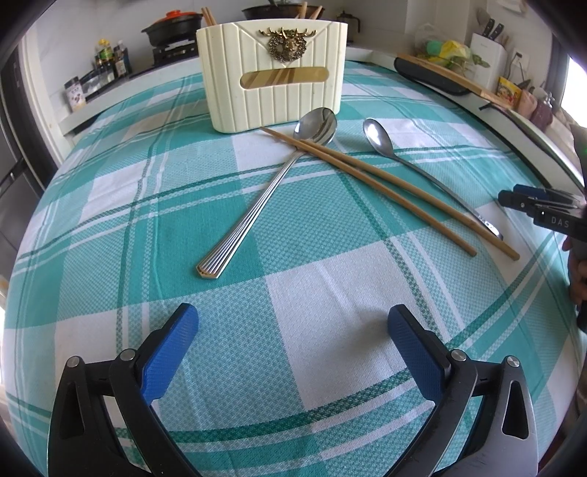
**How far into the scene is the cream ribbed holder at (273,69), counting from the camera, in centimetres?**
17.7 centimetres

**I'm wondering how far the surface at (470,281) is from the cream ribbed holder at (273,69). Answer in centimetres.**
24.9 centimetres

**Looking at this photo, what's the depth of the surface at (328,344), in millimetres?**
102 millimetres

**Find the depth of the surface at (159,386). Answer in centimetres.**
6.2 centimetres

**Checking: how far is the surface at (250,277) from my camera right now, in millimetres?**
124 millimetres

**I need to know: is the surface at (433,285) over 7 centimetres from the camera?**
yes

